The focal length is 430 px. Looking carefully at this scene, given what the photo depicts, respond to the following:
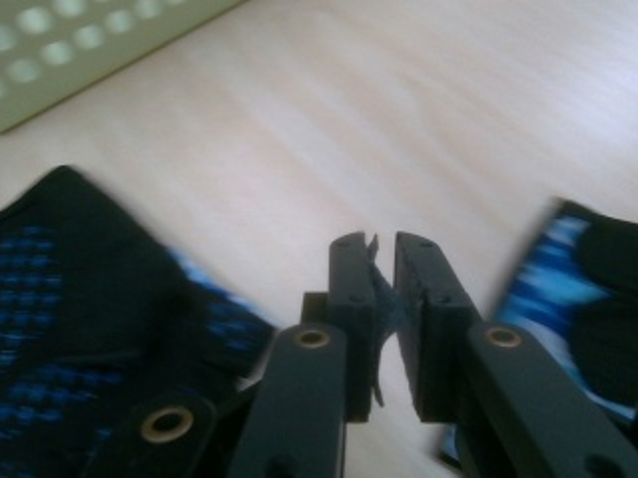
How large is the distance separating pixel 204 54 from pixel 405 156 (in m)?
0.116

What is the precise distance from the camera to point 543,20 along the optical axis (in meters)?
0.225

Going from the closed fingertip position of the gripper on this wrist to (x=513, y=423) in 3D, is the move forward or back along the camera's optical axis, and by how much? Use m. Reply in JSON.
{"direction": "back", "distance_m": 0.060}

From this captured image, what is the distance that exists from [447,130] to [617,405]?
0.125 metres

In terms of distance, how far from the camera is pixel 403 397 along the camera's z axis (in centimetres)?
14.3

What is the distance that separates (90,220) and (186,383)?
0.073m

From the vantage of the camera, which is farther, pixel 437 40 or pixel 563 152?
pixel 437 40

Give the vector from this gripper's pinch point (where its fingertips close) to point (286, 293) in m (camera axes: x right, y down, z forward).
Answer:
(-0.026, 0.014, 0.050)

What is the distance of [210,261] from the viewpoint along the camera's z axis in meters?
0.169

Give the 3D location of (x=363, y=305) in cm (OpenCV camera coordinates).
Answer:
(0.8, 1.2, 7.6)

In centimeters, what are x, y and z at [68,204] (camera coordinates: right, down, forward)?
(-9.6, -1.3, 17.1)

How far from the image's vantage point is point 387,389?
14.5cm

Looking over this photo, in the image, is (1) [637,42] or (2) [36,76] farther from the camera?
(1) [637,42]

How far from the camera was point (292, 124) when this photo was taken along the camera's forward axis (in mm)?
199

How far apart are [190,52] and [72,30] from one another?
5.2 centimetres

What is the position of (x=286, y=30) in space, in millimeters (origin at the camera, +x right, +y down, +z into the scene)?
(-17, -109, 227)

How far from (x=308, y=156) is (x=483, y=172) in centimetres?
7.6

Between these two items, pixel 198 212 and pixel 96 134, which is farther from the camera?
pixel 96 134

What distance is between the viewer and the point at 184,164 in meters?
0.191

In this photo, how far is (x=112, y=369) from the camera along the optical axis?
0.471ft

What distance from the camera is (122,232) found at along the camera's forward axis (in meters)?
0.166

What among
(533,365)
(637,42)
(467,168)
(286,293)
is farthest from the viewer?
(637,42)

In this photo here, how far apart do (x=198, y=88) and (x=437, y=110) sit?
11.4cm

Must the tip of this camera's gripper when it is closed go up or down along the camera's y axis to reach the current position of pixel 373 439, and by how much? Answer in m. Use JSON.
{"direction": "down", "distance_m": 0.058}

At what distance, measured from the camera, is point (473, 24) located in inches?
8.85

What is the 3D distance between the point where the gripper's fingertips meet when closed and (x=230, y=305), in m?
0.066

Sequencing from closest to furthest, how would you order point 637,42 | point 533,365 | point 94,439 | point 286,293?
point 533,365
point 94,439
point 286,293
point 637,42
